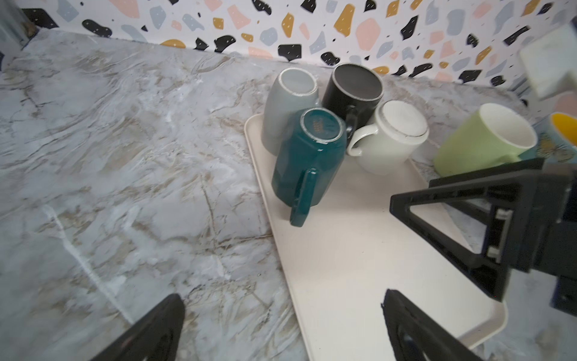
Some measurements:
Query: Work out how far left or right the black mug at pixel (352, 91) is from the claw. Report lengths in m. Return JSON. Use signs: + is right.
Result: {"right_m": 0.091}
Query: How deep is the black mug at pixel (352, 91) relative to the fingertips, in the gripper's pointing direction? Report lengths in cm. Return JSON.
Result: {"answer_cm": 23.5}
